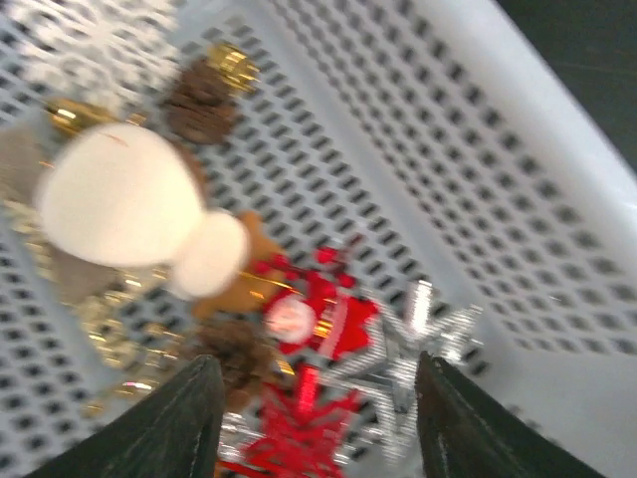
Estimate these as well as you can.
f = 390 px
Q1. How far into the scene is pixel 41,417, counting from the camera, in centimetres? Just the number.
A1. 18.0

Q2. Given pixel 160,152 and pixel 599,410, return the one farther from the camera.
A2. pixel 160,152

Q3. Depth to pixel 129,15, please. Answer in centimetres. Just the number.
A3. 20.3

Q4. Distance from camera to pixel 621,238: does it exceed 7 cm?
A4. yes

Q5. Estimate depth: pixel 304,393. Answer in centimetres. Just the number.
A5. 19.4

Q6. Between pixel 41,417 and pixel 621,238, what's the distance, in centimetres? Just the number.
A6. 24.4

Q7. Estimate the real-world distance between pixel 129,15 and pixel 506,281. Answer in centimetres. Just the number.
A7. 23.1

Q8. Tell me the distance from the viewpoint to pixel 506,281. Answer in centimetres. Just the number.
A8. 17.7

